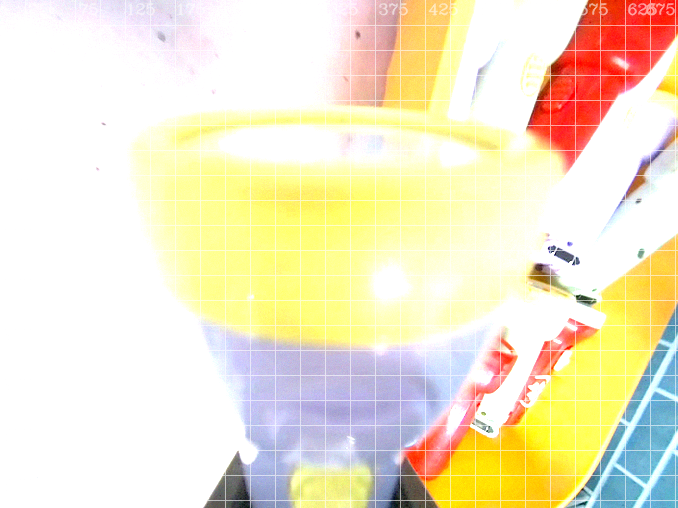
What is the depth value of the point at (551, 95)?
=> 0.170 metres
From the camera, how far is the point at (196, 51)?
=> 0.132 metres
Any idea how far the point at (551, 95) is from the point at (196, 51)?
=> 0.184 metres
